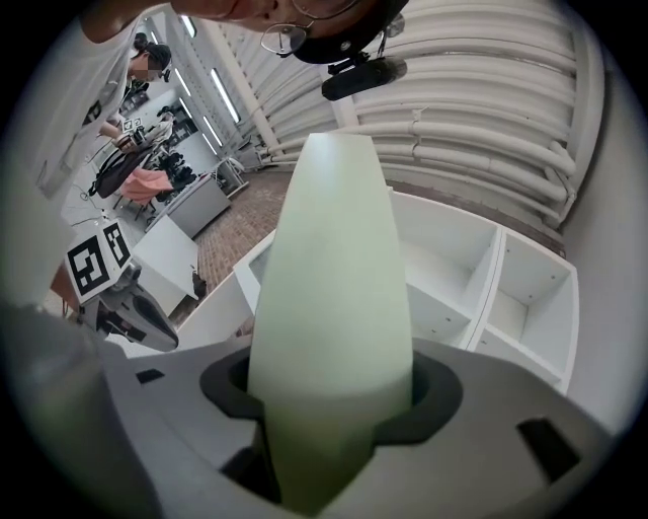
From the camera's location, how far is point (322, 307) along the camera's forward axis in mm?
61

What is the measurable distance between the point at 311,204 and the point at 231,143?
5896 mm

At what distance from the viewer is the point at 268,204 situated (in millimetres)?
1705

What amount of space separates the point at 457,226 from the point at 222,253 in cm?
176.5

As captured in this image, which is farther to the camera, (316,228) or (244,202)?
(244,202)

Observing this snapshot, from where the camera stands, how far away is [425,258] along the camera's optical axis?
1.922ft

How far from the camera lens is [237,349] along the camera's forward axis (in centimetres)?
6.8

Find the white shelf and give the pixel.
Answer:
(476, 273)

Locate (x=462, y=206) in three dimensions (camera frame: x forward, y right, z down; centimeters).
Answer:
(80.5, 90.4, -35.0)

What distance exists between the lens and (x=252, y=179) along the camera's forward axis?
9.711ft

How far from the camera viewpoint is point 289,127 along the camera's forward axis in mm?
2086

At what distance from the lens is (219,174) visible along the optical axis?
2.553m

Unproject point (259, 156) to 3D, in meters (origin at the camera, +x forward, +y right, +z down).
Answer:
(2.755, -1.433, -2.160)

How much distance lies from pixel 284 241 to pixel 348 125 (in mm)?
1795

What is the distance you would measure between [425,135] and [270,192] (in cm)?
190.5

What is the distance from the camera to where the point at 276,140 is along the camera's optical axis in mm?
2608

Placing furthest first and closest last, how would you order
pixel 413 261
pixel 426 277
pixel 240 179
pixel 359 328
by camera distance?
pixel 240 179 > pixel 413 261 > pixel 426 277 > pixel 359 328

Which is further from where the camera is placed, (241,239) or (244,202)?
(244,202)
